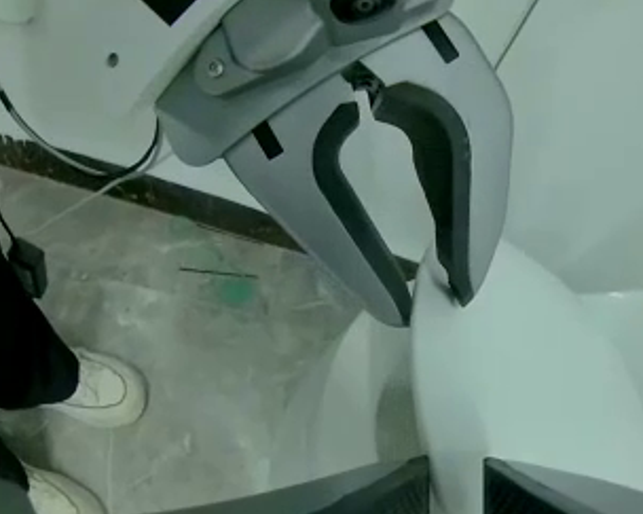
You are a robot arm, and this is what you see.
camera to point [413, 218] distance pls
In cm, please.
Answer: 76 cm.
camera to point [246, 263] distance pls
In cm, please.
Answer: 76 cm.
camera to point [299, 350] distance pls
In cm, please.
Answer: 67 cm.
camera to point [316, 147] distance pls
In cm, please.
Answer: 12 cm.
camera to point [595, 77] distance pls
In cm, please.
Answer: 43 cm.
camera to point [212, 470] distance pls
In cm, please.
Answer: 50 cm.
